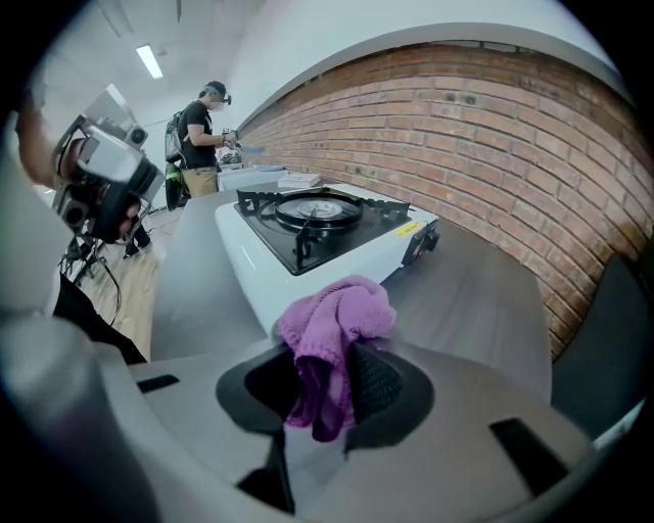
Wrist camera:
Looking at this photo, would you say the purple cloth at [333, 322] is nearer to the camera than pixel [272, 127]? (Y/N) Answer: Y
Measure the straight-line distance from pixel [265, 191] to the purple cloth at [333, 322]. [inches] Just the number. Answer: 27.9
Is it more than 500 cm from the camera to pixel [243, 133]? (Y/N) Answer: N
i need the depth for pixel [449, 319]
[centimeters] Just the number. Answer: 17.0
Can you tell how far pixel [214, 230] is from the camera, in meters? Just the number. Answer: 0.338
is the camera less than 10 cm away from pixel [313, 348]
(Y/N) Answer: Y
